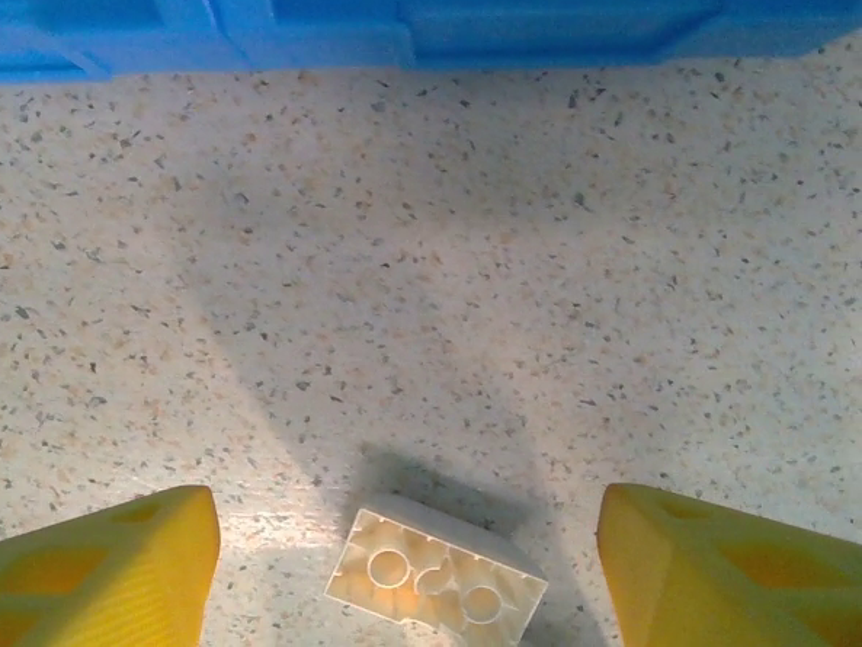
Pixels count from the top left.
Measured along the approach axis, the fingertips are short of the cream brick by 5.3 cm.
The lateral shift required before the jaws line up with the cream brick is 1.0 cm right.
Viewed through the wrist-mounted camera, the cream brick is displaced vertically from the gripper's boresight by 8.7 cm down.
